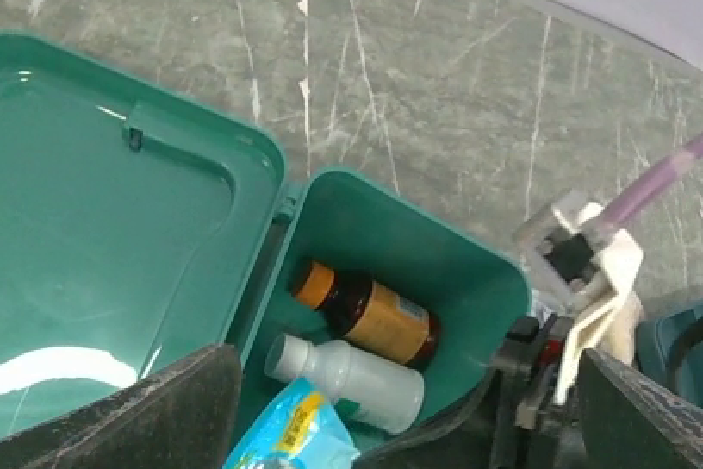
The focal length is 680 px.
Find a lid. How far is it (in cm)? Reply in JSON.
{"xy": [76, 212], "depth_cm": 32.5}
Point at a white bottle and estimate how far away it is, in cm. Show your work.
Location: (386, 390)
Endpoints: (270, 348), (418, 409)
Apparent span = √((418 − 270)² + (409 − 348)²) = 160 px
Actual span ≈ 10.3 cm
Distance from the camera = focal length × actual span / apparent span = 680 × 10.3 / 160 = 43.8 cm
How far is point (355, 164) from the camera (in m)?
0.52
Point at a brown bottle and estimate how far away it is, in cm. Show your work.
Location: (362, 311)
Endpoints: (294, 276), (436, 346)
Apparent span = √((436 − 294)² + (346 − 276)²) = 158 px
Actual span ≈ 10.7 cm
Distance from the camera = focal length × actual span / apparent span = 680 × 10.7 / 158 = 46.1 cm
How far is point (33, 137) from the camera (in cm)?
32.8
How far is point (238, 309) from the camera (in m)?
0.32
